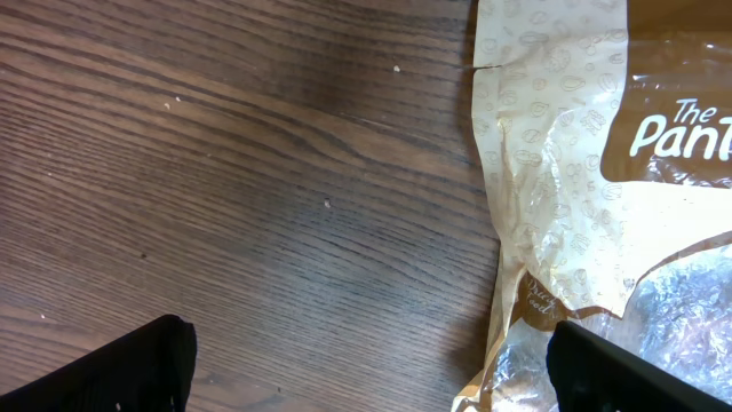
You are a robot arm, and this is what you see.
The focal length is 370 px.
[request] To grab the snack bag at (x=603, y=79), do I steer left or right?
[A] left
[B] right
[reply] [B] right
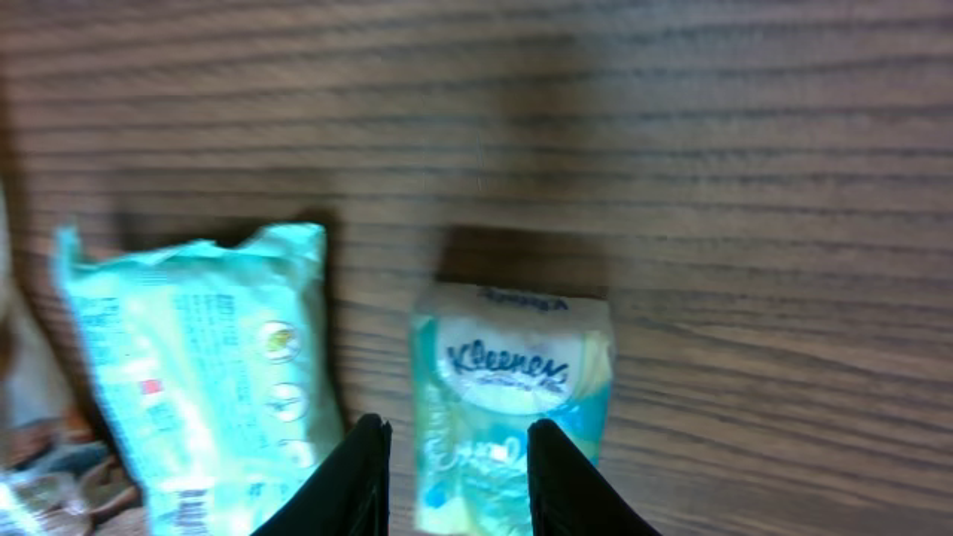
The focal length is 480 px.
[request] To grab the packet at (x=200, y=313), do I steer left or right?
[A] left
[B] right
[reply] [A] left
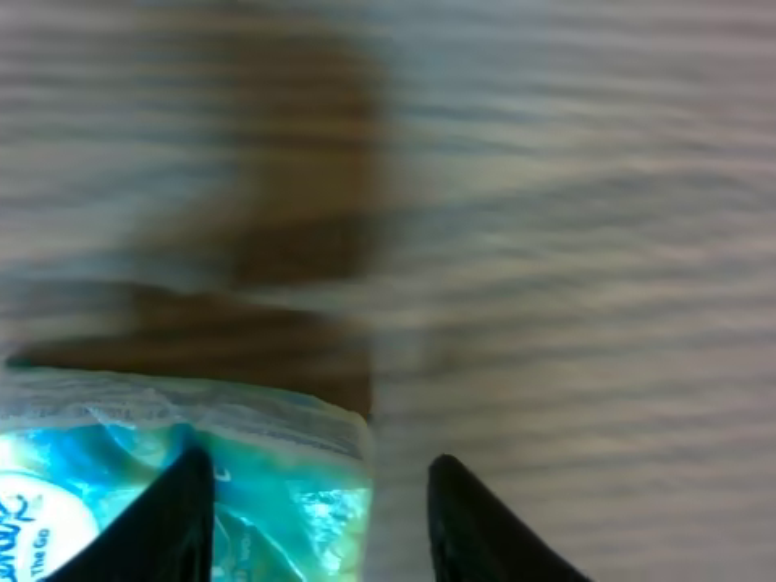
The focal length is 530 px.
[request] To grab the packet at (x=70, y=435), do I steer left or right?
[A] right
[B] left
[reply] [B] left
